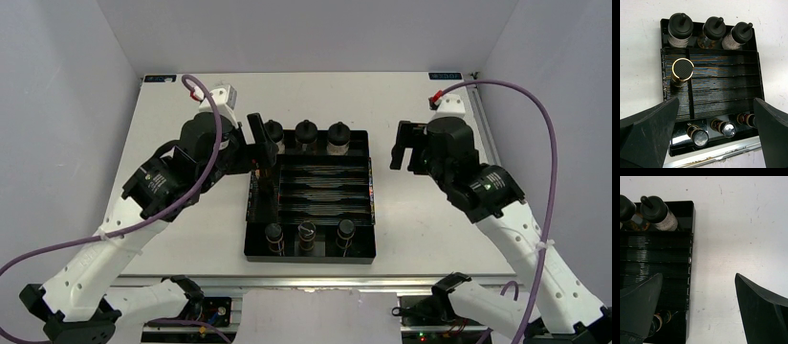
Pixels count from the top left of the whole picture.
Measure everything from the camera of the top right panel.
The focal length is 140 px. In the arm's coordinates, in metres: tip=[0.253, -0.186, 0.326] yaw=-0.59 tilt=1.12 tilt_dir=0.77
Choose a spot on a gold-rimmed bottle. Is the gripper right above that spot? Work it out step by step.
Gold-rimmed bottle: pixel (682, 70)
Spot straight below the gripper: (679, 107)
Offset right in the picture ~ -0.020 m (measured in the arm's xy plane; from this camera angle, the point appears right of the landing spot)
Offset up in the picture ~ 0.070 m
Picture right, in the arm's axes = (cos(yaw), sin(yaw)) = (cos(-0.59), sin(-0.59)) = (0.831, -0.556)
Picture up, in the arm's axes = (-sin(yaw), cos(yaw)) = (0.556, 0.831)
Move = offset right * picture right + offset up * picture up = -0.020 * (0.831, -0.556) + 0.070 * (0.556, 0.831) = (0.022, 0.069) m
Goal = tip + move = (0.253, -0.186) + (0.022, 0.069) = (0.275, -0.117) m
Length of the move = sqrt(0.022**2 + 0.069**2) = 0.072 m
Lined up (within 0.02 m)? 0.072 >= 0.02, so no
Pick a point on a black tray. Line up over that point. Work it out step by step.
Black tray: pixel (759, 75)
Spot straight below the gripper: (679, 107)
Offset right in the picture ~ 0.263 m
Offset up in the picture ~ 0.117 m
Picture right, in the arm's axes = (cos(yaw), sin(yaw)) = (cos(-0.59), sin(-0.59)) = (0.831, -0.556)
Picture up, in the arm's axes = (-sin(yaw), cos(yaw)) = (0.556, 0.831)
Move = offset right * picture right + offset up * picture up = 0.263 * (0.831, -0.556) + 0.117 * (0.556, 0.831) = (0.284, -0.049) m
Goal = tip + move = (0.253, -0.186) + (0.284, -0.049) = (0.537, -0.235) m
Length of the move = sqrt(0.284**2 + (-0.049)**2) = 0.288 m
Already lined up (within 0.02 m)? 0.288 >= 0.02, so no
